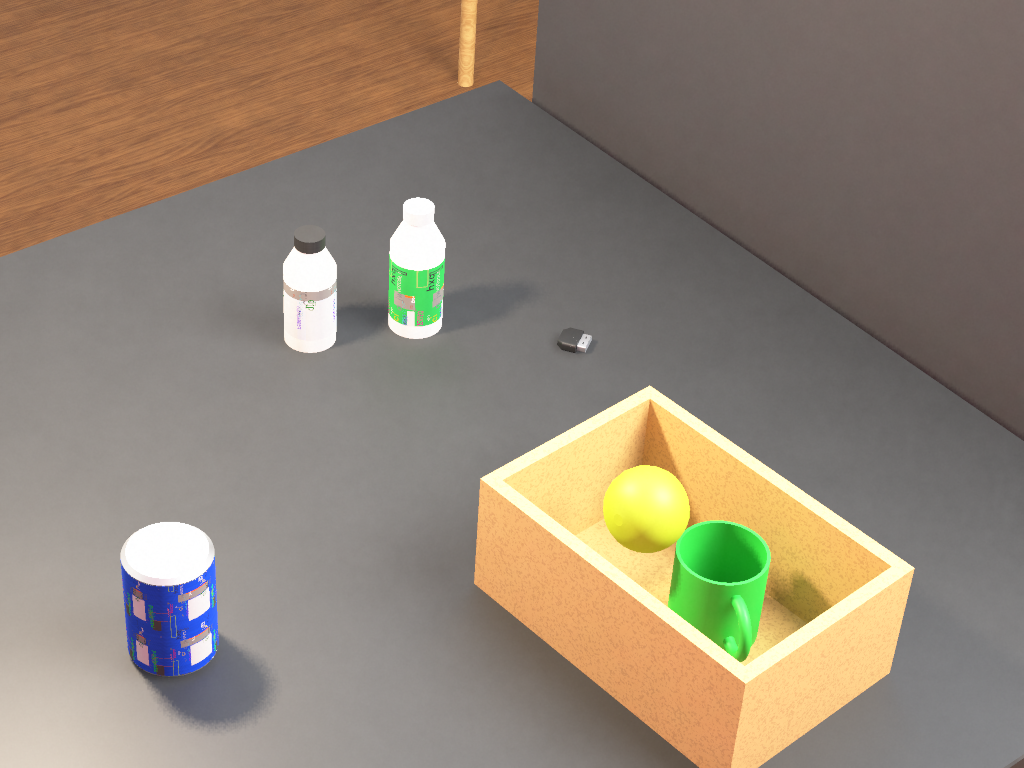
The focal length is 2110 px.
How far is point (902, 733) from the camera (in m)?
1.71
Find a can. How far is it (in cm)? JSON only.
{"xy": [170, 598], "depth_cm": 165.6}
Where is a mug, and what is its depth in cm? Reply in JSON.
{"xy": [719, 601], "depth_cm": 171.9}
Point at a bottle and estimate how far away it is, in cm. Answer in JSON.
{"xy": [416, 273], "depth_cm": 204.0}
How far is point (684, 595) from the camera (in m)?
1.74
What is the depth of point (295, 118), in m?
3.66
